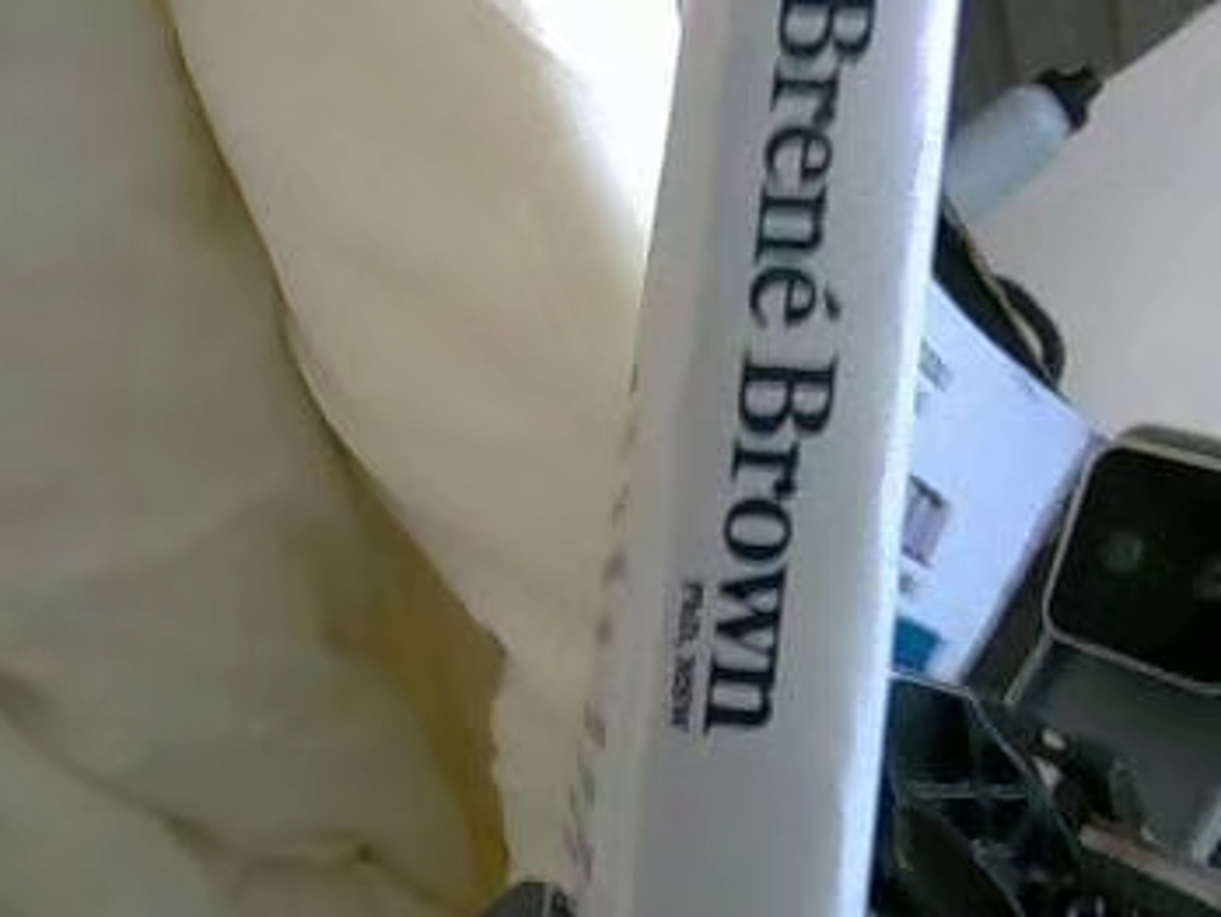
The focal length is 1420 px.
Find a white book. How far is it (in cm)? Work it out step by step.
Location: (725, 792)
Edge pixels: (606, 627), (887, 656)
Size in pixels = sqrt((887 - 606)^2 + (656 - 627)^2) = 282 px
Physical size ≈ 1.4 cm
Distance = focal length * physical size / size in pixels = 1420 * 1.4 / 282 = 7.0 cm
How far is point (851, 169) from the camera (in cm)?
6.8
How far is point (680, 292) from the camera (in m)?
0.07
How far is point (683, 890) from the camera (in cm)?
6.6
